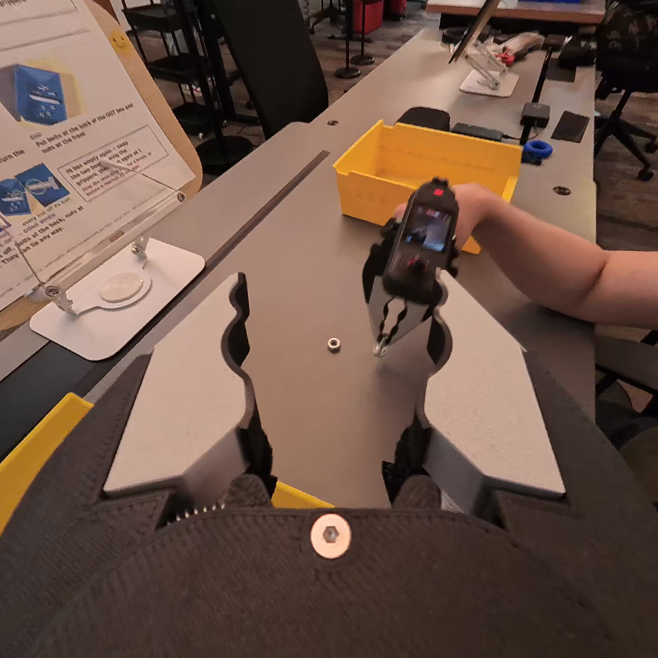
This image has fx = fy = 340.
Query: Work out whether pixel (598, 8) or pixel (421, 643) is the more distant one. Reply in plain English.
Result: My answer is pixel (598, 8).
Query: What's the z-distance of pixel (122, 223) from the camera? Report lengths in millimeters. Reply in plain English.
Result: Around 412 mm.
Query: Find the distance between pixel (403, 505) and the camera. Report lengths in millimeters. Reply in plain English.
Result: Somewhere near 60 mm.
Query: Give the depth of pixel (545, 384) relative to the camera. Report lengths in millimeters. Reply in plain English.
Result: Somewhere near 79 mm.
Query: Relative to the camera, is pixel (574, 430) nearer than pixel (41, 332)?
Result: yes
